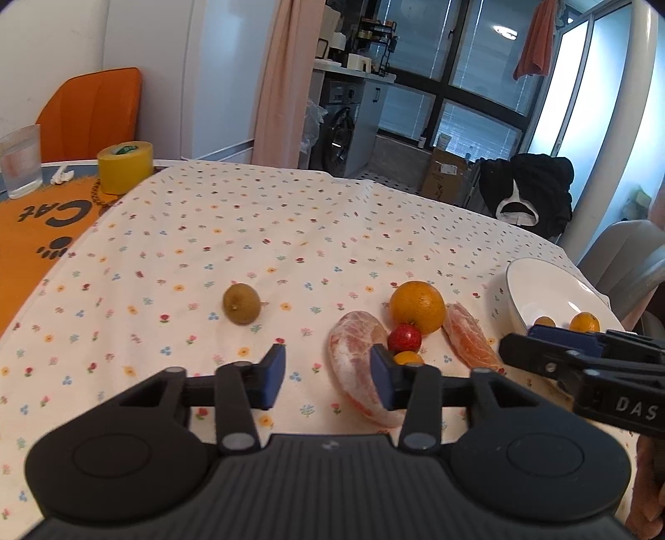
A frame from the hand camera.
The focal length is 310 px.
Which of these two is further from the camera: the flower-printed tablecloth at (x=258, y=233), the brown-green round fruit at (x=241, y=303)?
The flower-printed tablecloth is the more distant one.
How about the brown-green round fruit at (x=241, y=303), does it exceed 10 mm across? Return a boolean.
true
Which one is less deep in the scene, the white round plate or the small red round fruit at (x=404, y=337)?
The small red round fruit sits closer.
